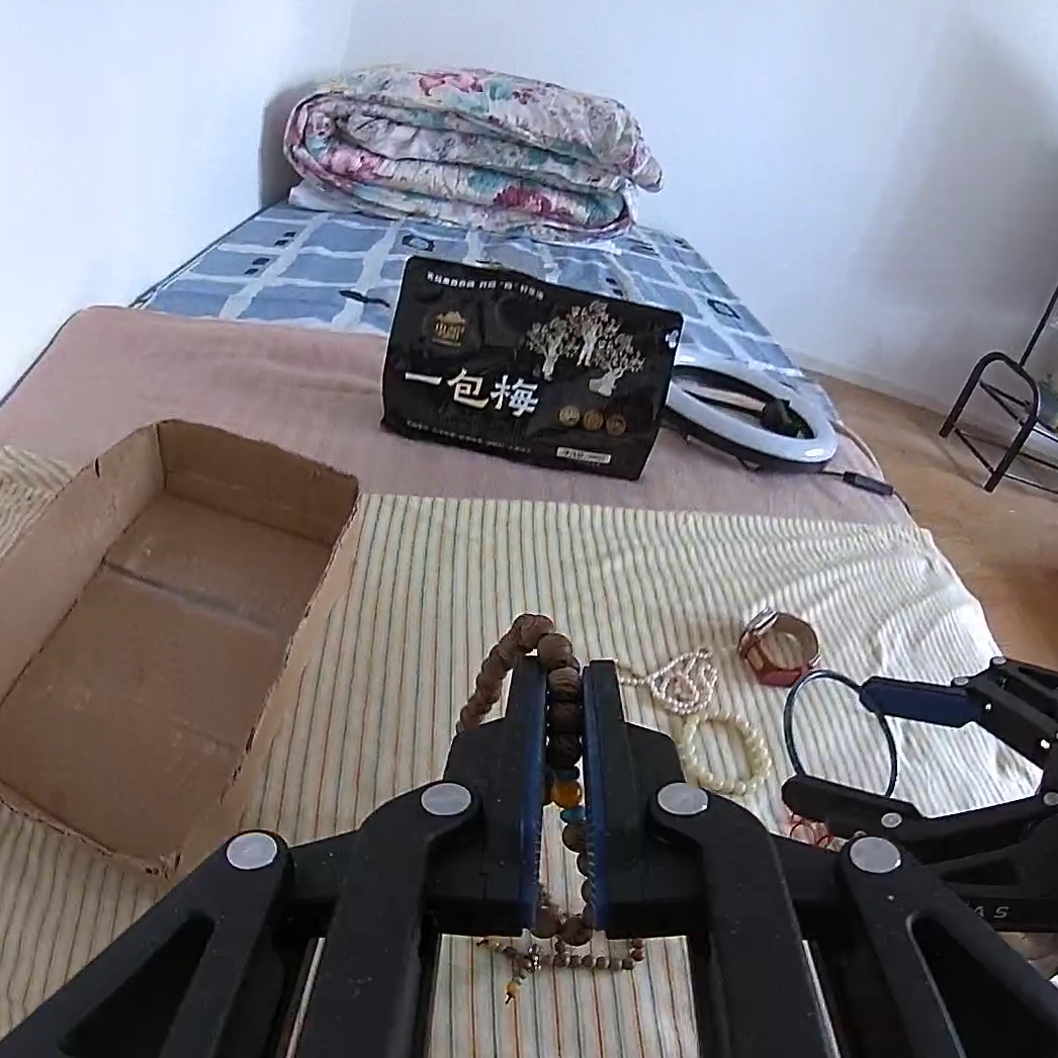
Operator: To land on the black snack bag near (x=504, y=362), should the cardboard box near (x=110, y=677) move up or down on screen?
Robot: up
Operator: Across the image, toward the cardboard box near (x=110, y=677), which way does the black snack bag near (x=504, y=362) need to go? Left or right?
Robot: left
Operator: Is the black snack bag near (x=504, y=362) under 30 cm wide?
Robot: yes
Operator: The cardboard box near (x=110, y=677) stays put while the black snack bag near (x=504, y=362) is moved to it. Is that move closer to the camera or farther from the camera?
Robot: closer
